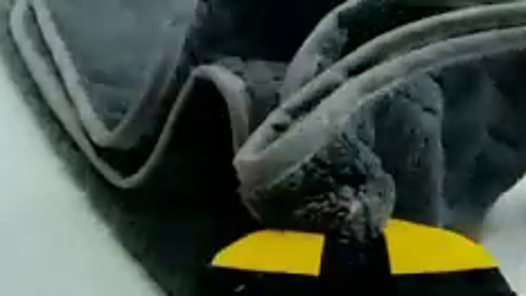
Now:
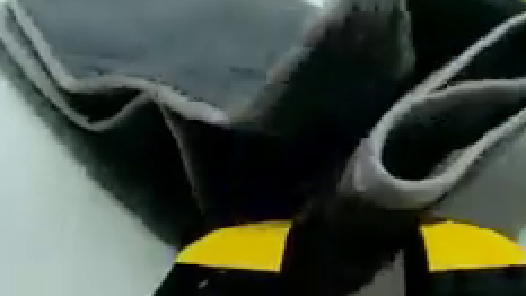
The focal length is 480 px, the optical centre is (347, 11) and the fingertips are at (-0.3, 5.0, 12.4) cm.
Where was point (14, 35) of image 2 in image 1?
[31, 36]
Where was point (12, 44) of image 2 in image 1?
[27, 45]
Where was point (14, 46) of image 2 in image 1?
[29, 48]
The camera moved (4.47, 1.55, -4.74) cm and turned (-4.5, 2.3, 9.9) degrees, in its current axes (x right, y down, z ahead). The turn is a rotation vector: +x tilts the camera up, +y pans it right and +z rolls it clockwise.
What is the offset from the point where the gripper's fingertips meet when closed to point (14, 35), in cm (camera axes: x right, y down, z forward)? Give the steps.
In image 1: (31, 36)
Lens distortion: too large to triangulate
Estimated depth ≈ 23.7 cm
Right of the camera ≈ -19.9 cm
Down from the camera ≈ 1.4 cm
From the fingertips = (right, down, depth) - fingertips = (-19.9, 1.4, 23.7) - (-0.3, 5.0, 12.4) = (-19.6, -3.6, 11.3) cm
Between the fingers? no
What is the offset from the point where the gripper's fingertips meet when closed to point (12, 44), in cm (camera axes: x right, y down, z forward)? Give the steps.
In image 1: (27, 45)
Lens distortion: too large to triangulate
Estimated depth ≈ 22.7 cm
Right of the camera ≈ -19.3 cm
Down from the camera ≈ 1.9 cm
From the fingertips = (right, down, depth) - fingertips = (-19.3, 1.9, 22.7) - (-0.3, 5.0, 12.4) = (-19.0, -3.1, 10.3) cm
Between the fingers? no
